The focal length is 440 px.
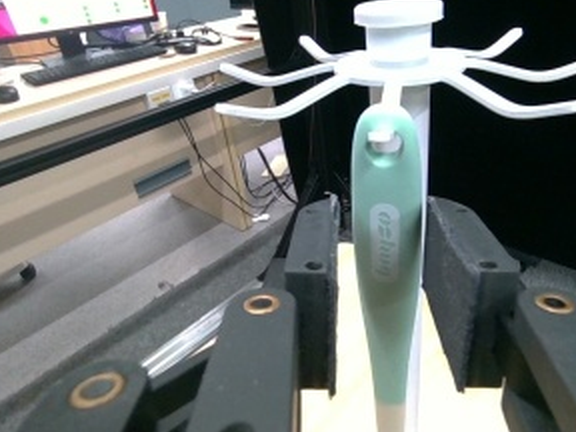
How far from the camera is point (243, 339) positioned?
0.067 metres

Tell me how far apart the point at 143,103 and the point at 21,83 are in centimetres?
38.2

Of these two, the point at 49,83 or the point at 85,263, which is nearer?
the point at 49,83

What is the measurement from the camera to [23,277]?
184.8 cm

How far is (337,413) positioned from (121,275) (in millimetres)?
1482

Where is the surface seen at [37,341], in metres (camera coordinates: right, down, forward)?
(-0.826, 0.415, 1.545)

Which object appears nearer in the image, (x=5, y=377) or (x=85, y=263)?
(x=5, y=377)

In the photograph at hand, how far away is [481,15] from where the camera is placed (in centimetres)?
110.9

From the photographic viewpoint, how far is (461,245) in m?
0.082

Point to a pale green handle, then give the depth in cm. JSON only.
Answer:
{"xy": [387, 301], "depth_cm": 11.5}

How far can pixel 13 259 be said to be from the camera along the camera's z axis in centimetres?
134.7

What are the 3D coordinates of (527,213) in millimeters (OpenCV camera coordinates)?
(790, -9, 1351)

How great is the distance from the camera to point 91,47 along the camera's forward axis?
169.3 cm

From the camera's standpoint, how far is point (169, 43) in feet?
5.448

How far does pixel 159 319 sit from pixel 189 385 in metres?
1.570

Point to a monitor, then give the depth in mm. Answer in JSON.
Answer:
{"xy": [43, 1], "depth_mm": 1460}

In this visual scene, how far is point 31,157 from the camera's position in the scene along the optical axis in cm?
95.9

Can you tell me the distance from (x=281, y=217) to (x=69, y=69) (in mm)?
973

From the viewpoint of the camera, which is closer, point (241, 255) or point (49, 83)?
point (49, 83)
